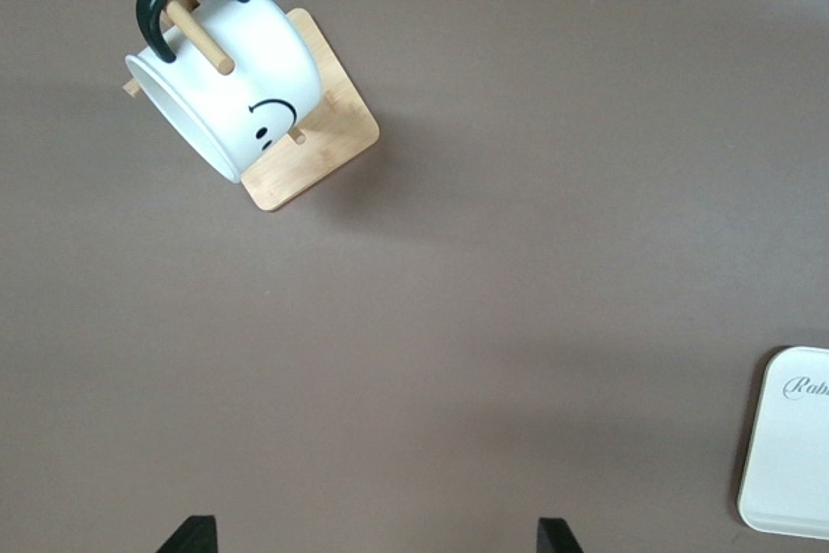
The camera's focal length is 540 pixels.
Does shifting the gripper rightward move it toward the cup at <231, 115>? Write 1 for yes and 0 for no.
Answer:
0
On screen, is the cup at <231, 115> positioned down or up compared with the handle at <150, 27>?
Answer:
Down
The handle at <150, 27> must be brought in line with the gripper. Does it move left or right in the image?
Answer:
Right
